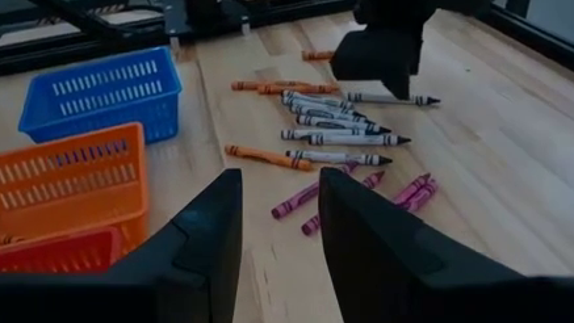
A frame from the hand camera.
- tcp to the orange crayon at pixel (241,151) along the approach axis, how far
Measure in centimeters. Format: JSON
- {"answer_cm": 26.7}
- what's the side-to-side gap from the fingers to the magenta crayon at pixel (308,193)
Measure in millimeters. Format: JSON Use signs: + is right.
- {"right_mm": 46}
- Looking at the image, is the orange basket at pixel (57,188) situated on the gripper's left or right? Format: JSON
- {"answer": "left"}
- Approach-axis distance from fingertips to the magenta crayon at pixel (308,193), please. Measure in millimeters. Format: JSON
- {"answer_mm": 208}
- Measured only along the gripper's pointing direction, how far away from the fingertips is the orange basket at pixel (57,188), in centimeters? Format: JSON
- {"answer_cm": 23.1}
